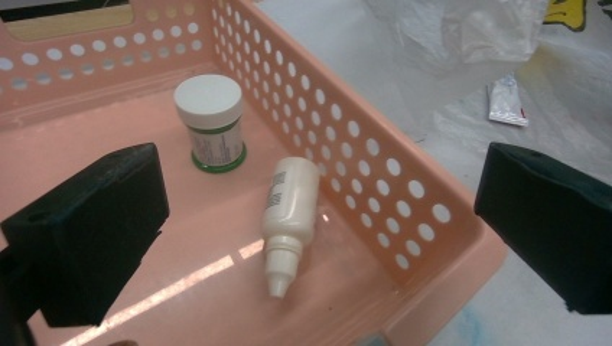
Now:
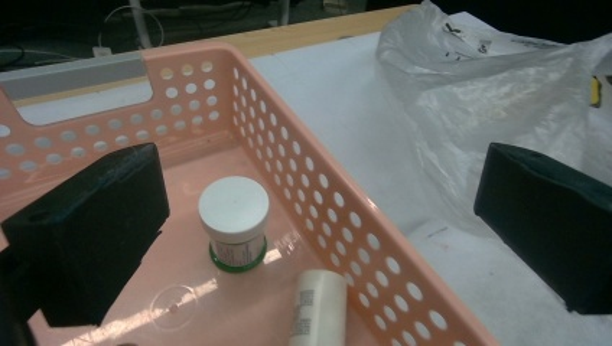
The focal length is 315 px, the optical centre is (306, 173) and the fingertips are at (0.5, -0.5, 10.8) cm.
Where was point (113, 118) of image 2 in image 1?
[97, 39]
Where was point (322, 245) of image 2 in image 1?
[299, 145]
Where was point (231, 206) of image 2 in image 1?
[206, 94]
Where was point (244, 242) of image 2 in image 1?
[220, 131]
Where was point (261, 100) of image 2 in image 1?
[245, 19]
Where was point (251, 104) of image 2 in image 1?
[236, 28]
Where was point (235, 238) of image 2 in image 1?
[211, 122]
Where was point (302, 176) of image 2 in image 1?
[284, 85]
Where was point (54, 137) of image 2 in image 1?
[40, 55]
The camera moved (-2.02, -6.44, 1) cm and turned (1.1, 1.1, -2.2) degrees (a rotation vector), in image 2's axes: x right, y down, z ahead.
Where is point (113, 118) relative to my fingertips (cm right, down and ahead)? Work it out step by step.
In image 1: (97, 39)
Lens distortion: small
With the camera's turn undone = (97, 39) rotated by (-1.1, -1.1, 2.2) degrees = (95, 36)
Shift in y = 36 - 118 = -82 px
Pixels from centre = 36 - 173 = -137 px
Depth = (focal length * move down - pixels from centre * move ahead) / shift = (315 * (-6.44) - (-137) * 1) / (-82) = (-2028.6 - (-137)) / (-82) = -1891.6 / (-82) = 23.1 cm
Right of the camera ~ -14.4 cm
Down from the camera ~ -4.0 cm
Offset = (right, down, depth) - fingertips = (-14.4, -4.0, 23.1) - (0.5, -0.5, 10.8) = (-14.9, -3.5, 12.3) cm
Between the fingers? no
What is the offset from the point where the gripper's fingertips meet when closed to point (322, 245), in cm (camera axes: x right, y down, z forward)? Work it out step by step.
In image 1: (299, 145)
Lens distortion: small
With the camera's turn undone = (299, 145) rotated by (-1.1, -1.1, 2.2) degrees = (294, 151)
Shift in y = 151 - 245 = -94 px
Pixels from centre = 151 - 173 = -22 px
Depth = (focal length * move down - pixels from centre * move ahead) / shift = (315 * (-6.44) - (-22) * 1) / (-94) = (-2028.6 - (-22)) / (-94) = -2006.6 / (-94) = 21.3 cm
Right of the camera = (x - centre x) * depth / focal length = (322 - 306) * 21.3 / 315 = 1.1 cm
Down from the camera = (y - centre y) * depth / focal length = (245 - 173) * 21.3 / 315 = 4.9 cm
Offset = (right, down, depth) - fingertips = (1.1, 4.9, 21.3) - (0.5, -0.5, 10.8) = (0.6, 5.4, 10.5) cm
Between the fingers? no
